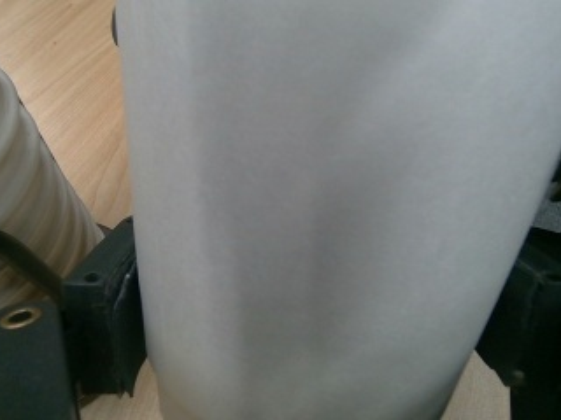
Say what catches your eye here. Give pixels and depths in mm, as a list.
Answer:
- cup wall [326, 217]: 52 mm

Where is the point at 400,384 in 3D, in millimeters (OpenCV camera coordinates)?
(20, 30, 65)

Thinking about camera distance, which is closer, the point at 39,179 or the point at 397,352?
the point at 397,352

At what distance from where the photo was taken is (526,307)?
7.0 cm

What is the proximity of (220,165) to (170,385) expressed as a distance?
0.046 meters

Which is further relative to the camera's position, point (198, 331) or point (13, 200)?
point (13, 200)

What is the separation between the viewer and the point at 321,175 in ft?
0.163

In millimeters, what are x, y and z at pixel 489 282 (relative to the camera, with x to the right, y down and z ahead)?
(34, 12, 63)

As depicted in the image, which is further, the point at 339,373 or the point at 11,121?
the point at 11,121

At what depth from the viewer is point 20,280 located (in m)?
0.110

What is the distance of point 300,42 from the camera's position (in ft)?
0.142

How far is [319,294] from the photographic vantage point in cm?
5.7

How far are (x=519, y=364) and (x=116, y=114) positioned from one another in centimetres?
29.0

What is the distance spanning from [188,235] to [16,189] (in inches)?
2.92

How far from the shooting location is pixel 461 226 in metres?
0.054

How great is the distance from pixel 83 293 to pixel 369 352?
0.049 metres

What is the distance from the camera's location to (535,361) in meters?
0.071

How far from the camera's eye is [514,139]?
0.050 meters
